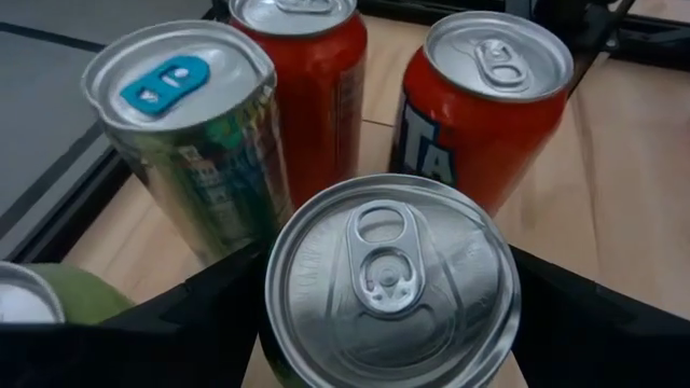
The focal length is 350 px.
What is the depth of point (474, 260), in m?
0.07
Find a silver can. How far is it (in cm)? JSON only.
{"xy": [394, 285], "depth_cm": 6.6}
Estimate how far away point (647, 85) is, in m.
0.39
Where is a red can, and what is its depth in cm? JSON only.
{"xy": [490, 70], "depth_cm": 12.1}
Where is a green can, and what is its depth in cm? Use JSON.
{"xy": [51, 292], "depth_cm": 7.7}
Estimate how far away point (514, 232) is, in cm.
27.7
